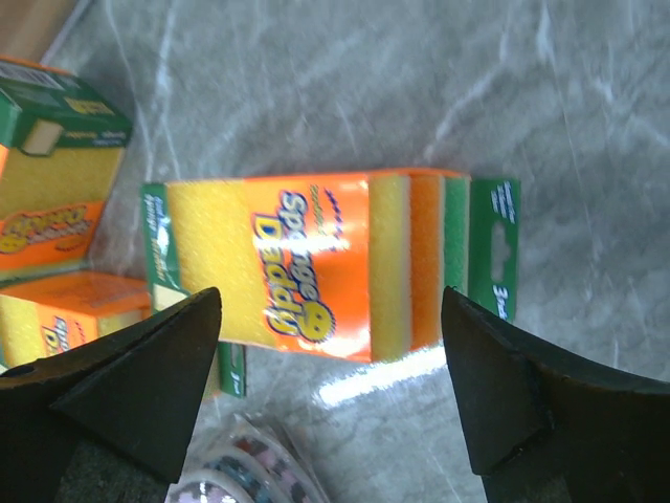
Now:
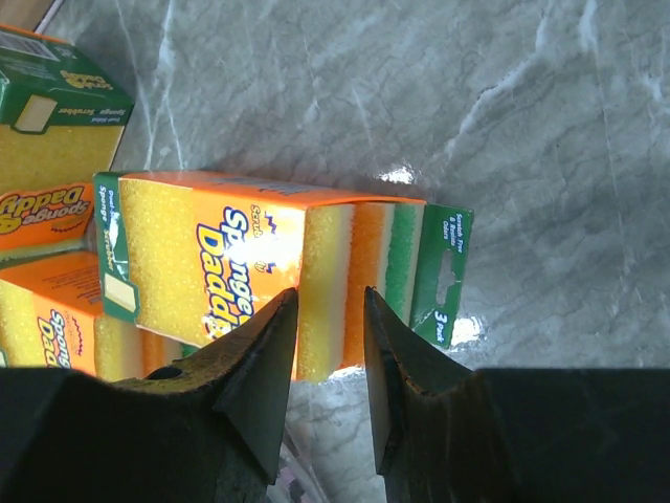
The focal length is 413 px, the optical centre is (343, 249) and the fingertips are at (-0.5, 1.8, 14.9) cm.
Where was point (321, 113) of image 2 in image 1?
[309, 127]
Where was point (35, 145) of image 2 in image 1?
[41, 167]
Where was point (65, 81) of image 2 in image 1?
[70, 107]
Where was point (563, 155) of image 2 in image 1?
[531, 154]
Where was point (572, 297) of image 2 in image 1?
[549, 285]
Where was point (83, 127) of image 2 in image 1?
[86, 149]
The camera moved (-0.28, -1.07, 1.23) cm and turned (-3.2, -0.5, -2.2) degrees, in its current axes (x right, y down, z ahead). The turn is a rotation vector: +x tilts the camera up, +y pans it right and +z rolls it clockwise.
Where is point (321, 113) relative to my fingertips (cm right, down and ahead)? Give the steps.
In image 1: (309, 127)
Lens distortion: small
Without the rotation = (309, 127) rotated by (3.2, 0.5, 2.2) degrees = (317, 100)
Shift in y = 100 − 113 = -13 px
Pixels from centre = 100 − 249 = -149 px
Depth = (focal length × move down − pixels from centre × move ahead) / shift = (413 × (-1.07) − (-149) × 1.23) / (-13) = (-441.91 − (-183.27)) / (-13) = -258.64 / (-13) = 19.9 cm
Right of the camera = (x − centre x) × depth / focal length = (321 − 343) × 19.9 / 413 = -1.1 cm
Down from the camera = (y − centre y) × depth / focal length = (113 − 249) × 19.9 / 413 = -6.6 cm
From the fingertips = (right, down, depth) − fingertips = (-1.1, -6.6, 19.9) − (-0.5, 1.8, 14.9) = (-0.6, -8.4, 5.0) cm
Between the fingers? no
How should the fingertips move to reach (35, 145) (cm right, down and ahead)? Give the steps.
In image 1: (41, 167)
Lens distortion: small
Without the rotation = (41, 167) rotated by (3.2, 0.5, 2.2) degrees = (46, 132)
Shift in y = 132 − 145 = -13 px
Pixels from centre = 132 − 249 = -117 px
Depth = (focal length × move down − pixels from centre × move ahead) / shift = (413 × (-1.07) − (-117) × 1.23) / (-13) = (-441.91 − (-143.91)) / (-13) = -298 / (-13) = 22.9 cm
Right of the camera ≈ -17.4 cm
Down from the camera ≈ -5.9 cm
From the fingertips = (right, down, depth) − fingertips = (-17.4, -5.9, 22.9) − (-0.5, 1.8, 14.9) = (-16.9, -7.7, 8.0) cm
Between the fingers? no
